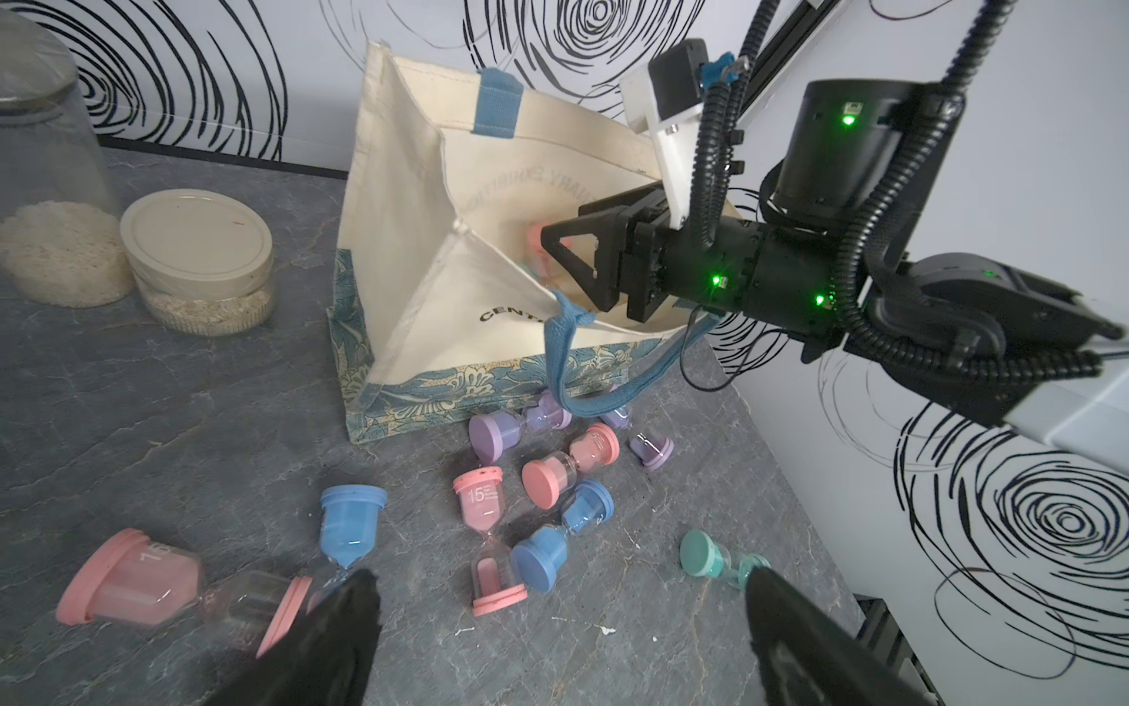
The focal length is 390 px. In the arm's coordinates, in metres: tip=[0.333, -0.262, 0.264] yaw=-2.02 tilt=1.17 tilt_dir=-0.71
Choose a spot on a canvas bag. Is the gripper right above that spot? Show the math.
Canvas bag: pixel (480, 157)
Going straight down, the gripper lands at: (369, 634)
Error right in the picture ~ -0.025 m (as if seen from straight overhead; perspective puts the point's pixel right of the landing spot)
Error up in the picture ~ 0.273 m
Picture right, in the arm's axes = (cos(yaw), sin(yaw)) = (cos(-2.02), sin(-2.02)) = (-0.434, -0.901)
Picture up, in the arm's axes = (-sin(yaw), cos(yaw)) = (0.901, -0.434)
Move = error right * picture right + error up * picture up = -0.025 * (-0.434, -0.901) + 0.273 * (0.901, -0.434) = (0.257, -0.096) m
New position = tip + move = (0.333, -0.262) + (0.257, -0.096) = (0.590, -0.358) m
Length of the move = sqrt(0.257**2 + (-0.096)**2) = 0.274 m
Lined up (within 0.02 m)? 0.274 >= 0.02, so no
